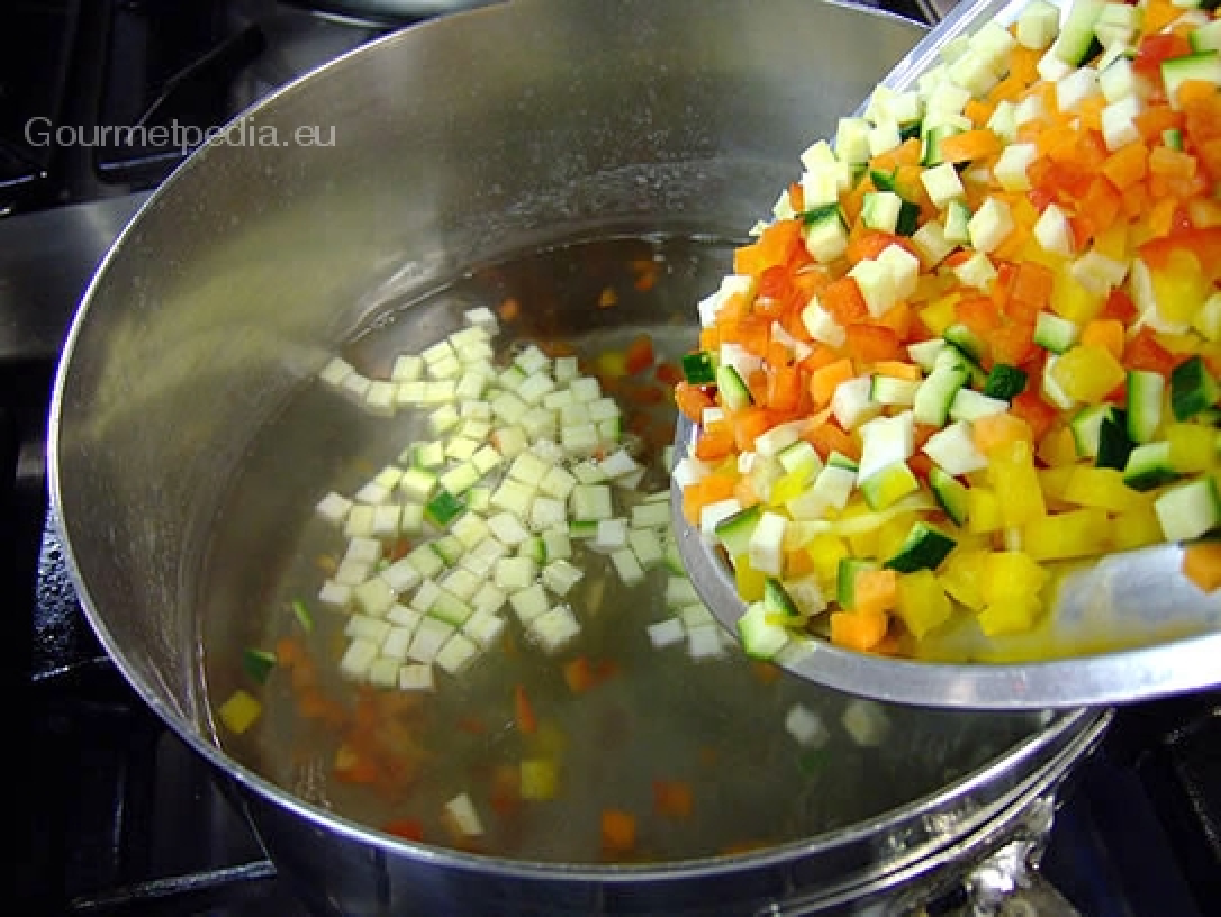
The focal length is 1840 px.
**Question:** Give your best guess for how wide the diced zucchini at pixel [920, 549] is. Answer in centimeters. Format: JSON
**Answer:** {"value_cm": 0.8}

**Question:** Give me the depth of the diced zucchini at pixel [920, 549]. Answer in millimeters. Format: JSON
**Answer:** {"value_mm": 296}

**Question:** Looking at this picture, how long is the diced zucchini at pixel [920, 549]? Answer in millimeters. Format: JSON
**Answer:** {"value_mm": 11}

